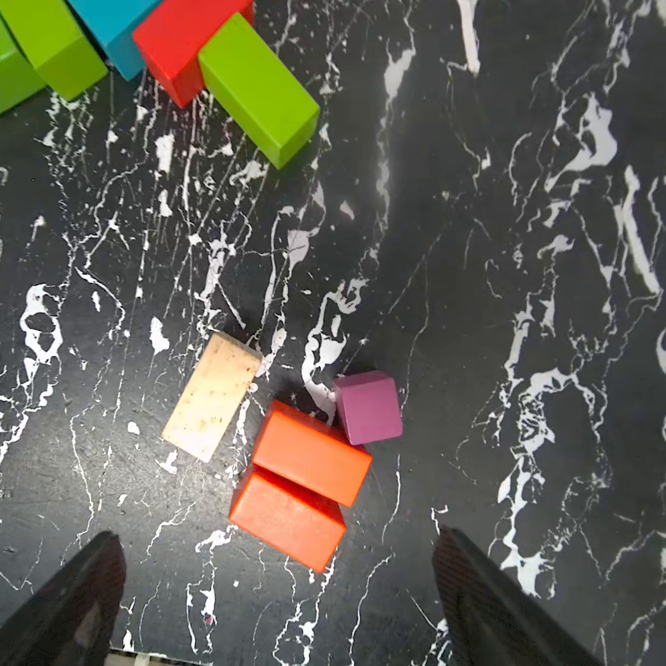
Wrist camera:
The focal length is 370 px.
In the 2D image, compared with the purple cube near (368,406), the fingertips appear lower.
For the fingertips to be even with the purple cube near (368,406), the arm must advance 0.102 m.
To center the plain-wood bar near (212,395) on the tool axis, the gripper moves 0.044 m left and 0.027 m down.
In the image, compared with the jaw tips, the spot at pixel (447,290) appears higher.
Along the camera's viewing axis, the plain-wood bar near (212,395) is 0.198 m out.
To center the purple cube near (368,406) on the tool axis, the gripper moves 0.039 m right and 0.032 m down.
